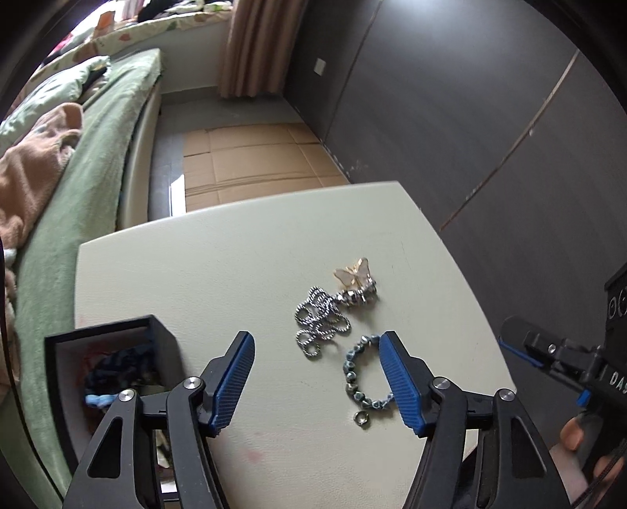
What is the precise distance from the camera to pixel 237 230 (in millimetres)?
234

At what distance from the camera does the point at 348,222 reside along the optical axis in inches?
10.86

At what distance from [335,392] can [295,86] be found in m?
1.623

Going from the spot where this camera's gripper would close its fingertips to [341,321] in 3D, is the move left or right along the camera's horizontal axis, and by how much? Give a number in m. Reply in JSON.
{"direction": "right", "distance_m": 0.024}

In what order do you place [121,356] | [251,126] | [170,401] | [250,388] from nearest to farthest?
1. [170,401]
2. [121,356]
3. [250,388]
4. [251,126]

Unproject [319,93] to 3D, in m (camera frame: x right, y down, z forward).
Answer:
(0.019, -0.936, 1.011)

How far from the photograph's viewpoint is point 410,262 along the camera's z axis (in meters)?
0.271

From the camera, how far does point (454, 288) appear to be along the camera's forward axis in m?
0.268

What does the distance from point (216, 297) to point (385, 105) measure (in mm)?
864

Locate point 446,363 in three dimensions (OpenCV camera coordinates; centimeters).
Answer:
(14.0, 9.7, 21.8)

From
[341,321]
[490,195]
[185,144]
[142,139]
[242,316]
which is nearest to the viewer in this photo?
[242,316]

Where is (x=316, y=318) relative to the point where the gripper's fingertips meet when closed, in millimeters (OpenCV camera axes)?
(1, 5, 79)

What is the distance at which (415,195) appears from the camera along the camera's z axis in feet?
2.370

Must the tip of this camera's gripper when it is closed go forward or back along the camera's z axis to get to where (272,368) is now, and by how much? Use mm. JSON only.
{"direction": "forward", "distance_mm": 51}

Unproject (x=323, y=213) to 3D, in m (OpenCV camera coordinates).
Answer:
(0.010, -0.068, 0.273)

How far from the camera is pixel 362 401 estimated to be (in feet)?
0.591

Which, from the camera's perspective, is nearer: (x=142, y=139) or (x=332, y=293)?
(x=332, y=293)

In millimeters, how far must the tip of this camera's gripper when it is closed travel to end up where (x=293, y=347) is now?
72

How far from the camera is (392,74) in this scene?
60.4cm

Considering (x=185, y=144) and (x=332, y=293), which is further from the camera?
(x=185, y=144)

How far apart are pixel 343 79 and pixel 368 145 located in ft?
1.211

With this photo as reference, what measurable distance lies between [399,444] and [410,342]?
10.3cm

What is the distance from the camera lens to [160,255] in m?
0.198

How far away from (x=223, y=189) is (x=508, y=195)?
0.929 meters

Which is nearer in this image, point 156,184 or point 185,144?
point 156,184

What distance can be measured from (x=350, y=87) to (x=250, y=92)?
730 millimetres

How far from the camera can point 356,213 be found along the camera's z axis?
0.286 meters
